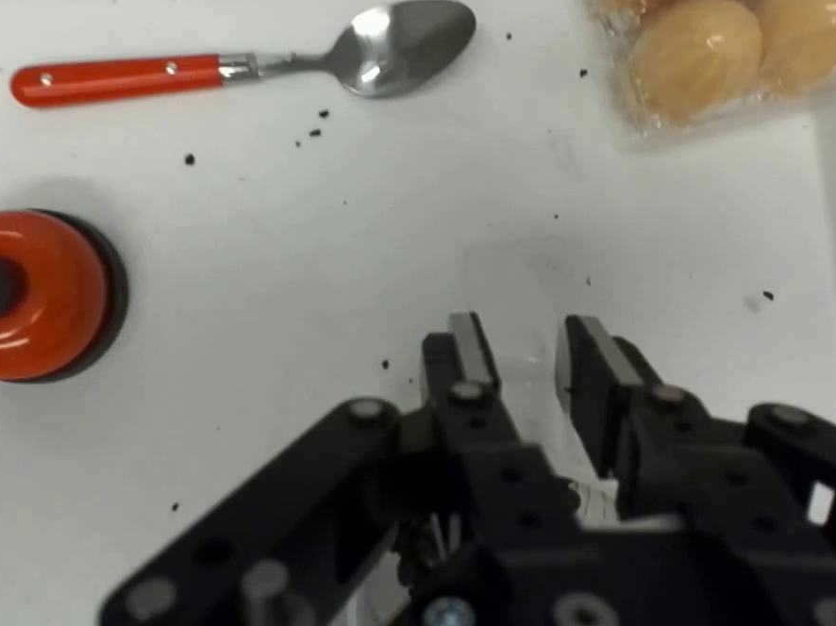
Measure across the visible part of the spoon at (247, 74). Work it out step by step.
Actual size: about 16.2 cm
Opposite edges: (88, 102), (472, 35)
Apparent size = sqrt((472 - 88)^2 + (102 - 35)^2) = 390 px
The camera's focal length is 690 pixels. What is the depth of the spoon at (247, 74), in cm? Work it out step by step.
Depth = focal length * actual size / apparent size = 690 * 16.2 / 390 = 28.7 cm
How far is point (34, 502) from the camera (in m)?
0.271
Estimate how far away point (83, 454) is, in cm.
27.5
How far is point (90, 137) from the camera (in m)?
0.291
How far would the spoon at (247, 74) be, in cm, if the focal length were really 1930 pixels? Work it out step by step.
Depth = focal length * actual size / apparent size = 1930 * 16.2 / 390 = 80.2 cm
